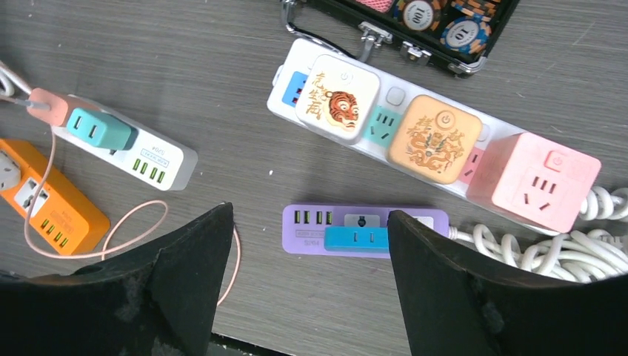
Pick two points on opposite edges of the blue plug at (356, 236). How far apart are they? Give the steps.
Real size ≈ 1.9 cm
Endpoints: (356, 252), (357, 227)
Size in pixels = √((357 − 356)² + (252 − 227)²) = 25 px
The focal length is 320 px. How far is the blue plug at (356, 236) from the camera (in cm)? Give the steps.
Depth = focal length × real size ÷ size in pixels = 320 × 1.9 ÷ 25 = 24.3 cm
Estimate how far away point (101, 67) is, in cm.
37.9
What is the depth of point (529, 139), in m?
0.23
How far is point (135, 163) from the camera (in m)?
0.34
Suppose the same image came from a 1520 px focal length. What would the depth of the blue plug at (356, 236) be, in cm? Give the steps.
Depth = focal length × real size ÷ size in pixels = 1520 × 1.9 ÷ 25 = 115.5 cm
